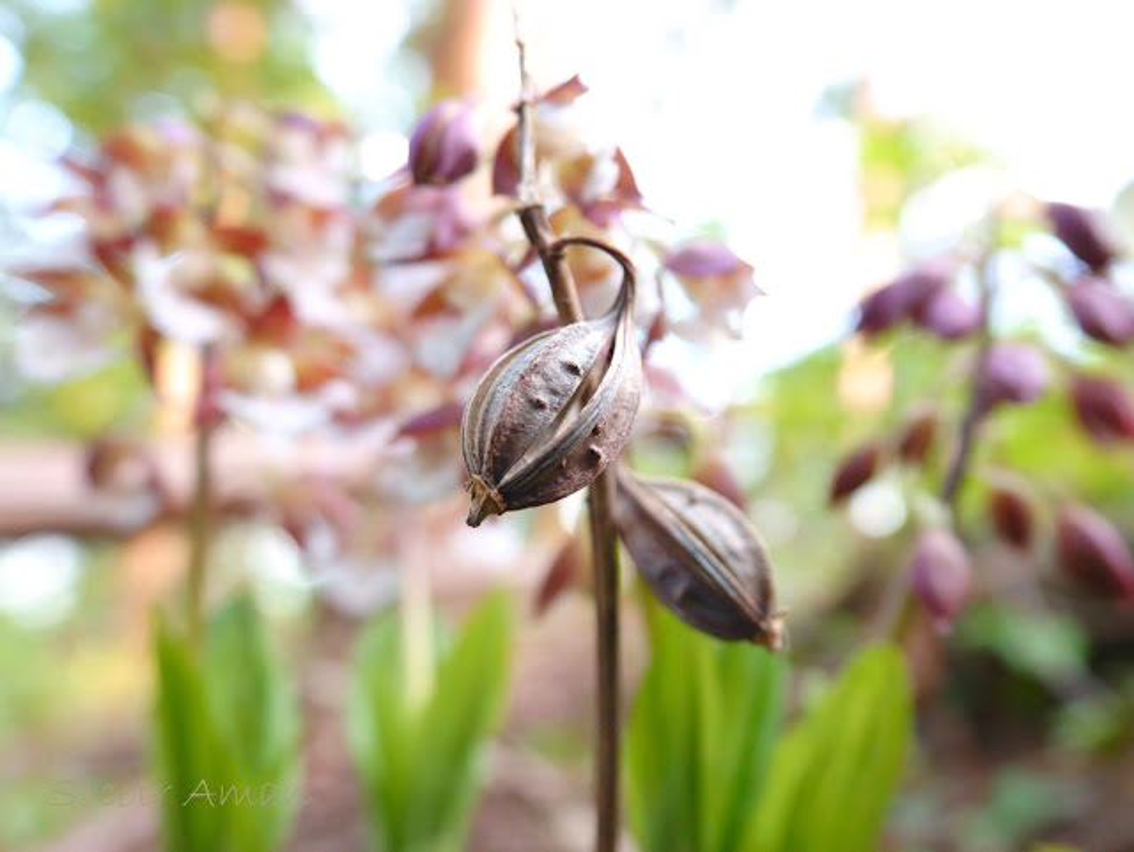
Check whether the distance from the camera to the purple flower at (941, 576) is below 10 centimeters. no
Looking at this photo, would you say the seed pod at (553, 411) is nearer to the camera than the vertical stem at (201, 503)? yes
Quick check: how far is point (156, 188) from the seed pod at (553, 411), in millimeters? ~139 millimeters
